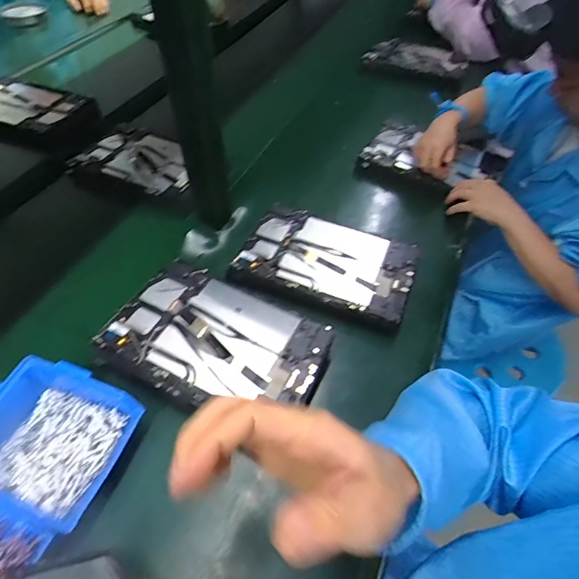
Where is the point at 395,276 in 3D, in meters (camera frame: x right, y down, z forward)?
(0.144, -0.017, 0.557)

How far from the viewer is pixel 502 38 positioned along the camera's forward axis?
0.56 m

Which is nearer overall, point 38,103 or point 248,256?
point 248,256

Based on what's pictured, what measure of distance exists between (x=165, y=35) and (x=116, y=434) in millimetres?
422

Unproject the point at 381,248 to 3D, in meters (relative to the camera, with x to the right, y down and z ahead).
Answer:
(0.132, -0.059, 0.586)

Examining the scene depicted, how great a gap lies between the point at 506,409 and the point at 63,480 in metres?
0.43

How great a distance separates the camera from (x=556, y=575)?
29.2cm

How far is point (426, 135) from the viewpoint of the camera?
2.224 ft

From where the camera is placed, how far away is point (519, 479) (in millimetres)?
344

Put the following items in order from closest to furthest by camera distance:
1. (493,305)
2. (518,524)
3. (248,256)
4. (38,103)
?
1. (518,524)
2. (248,256)
3. (493,305)
4. (38,103)

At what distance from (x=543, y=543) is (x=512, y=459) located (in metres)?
0.07

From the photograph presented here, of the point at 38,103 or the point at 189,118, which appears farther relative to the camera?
the point at 38,103

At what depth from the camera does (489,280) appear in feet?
2.33

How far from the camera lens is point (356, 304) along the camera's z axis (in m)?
0.53

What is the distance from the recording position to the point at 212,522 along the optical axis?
0.40 m

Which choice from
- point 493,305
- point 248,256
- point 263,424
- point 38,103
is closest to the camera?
point 263,424

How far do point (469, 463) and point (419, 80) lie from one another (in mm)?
914

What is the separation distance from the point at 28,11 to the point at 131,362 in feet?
3.95

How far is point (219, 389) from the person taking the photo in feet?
1.44

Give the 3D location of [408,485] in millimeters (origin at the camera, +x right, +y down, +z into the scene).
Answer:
(74, 121, 252)

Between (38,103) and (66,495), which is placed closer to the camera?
(66,495)

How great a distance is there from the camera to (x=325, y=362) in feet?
1.52

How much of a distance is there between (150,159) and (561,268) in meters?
0.66
